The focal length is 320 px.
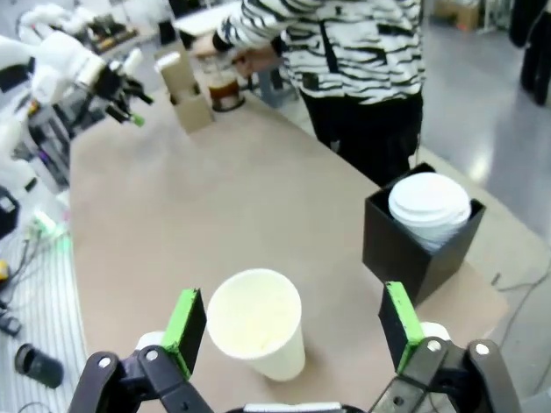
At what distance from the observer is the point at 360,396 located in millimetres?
340

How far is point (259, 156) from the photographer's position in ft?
2.287

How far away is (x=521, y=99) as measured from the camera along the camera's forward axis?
212.4 centimetres

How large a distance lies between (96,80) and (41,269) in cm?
60.7

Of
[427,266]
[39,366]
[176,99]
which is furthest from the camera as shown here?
[176,99]

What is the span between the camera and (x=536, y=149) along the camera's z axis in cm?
169.6

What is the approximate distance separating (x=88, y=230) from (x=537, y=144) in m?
2.613

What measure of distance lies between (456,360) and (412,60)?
631 mm

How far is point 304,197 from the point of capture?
1.929 feet

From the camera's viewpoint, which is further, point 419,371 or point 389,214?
point 389,214

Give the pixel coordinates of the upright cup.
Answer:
(257, 333)

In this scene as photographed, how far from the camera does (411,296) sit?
1.237 ft

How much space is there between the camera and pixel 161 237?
1.933ft

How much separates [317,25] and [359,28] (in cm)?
8.6

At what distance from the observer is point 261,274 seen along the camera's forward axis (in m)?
0.307

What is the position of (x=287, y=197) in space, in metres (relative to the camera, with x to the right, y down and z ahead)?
(0.022, -0.016, 0.597)

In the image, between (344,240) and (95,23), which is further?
(95,23)

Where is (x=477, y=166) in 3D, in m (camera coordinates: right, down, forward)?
(1.247, -0.254, 1.693)
